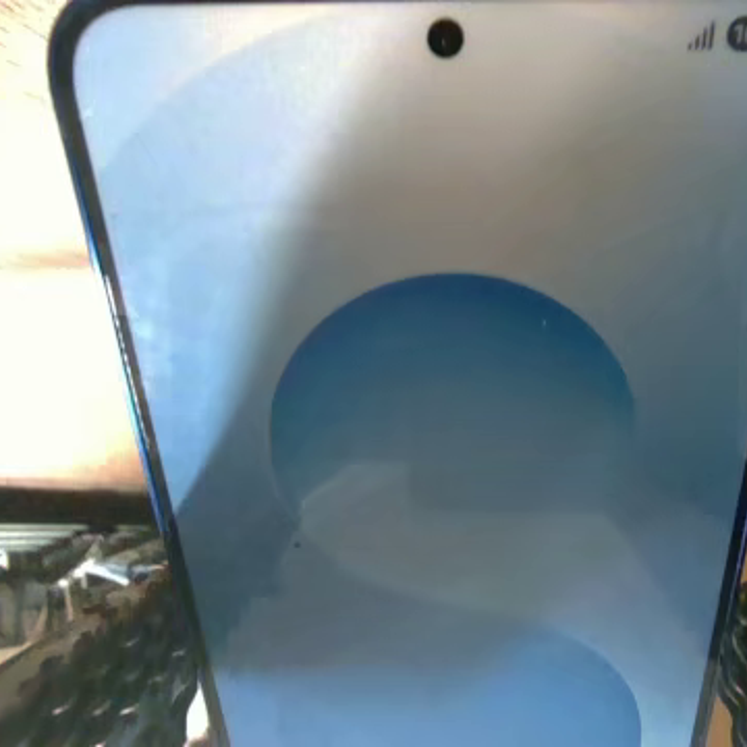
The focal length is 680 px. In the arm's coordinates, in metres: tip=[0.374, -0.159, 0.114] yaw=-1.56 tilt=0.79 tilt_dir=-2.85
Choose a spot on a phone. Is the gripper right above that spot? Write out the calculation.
Phone: at (451, 206)
Spot straight below the gripper: (465, 613)
Gap right in the image ≈ 0.008 m (measured parallel to the ground, though from here the point appears left of the landing spot)
Gap up in the image ≈ 0.042 m
Image right, in the arm's axes = (cos(yaw), sin(yaw)) = (cos(-1.56), sin(-1.56)) = (0.011, -1.000)
Image up, in the arm's axes = (-sin(yaw), cos(yaw)) = (1.000, 0.011)
Move = gap right × image right + gap up × image up = 0.008 × (0.011, -1.000) + 0.042 × (1.000, 0.011) = (0.042, -0.008) m
Goal = tip + move = (0.374, -0.159) + (0.042, -0.008) = (0.416, -0.167) m
Length of the move = √(0.042² + (-0.008)²) = 0.043 m
Lined up (within 0.02 m)? 0.043 ≥ 0.02, so no
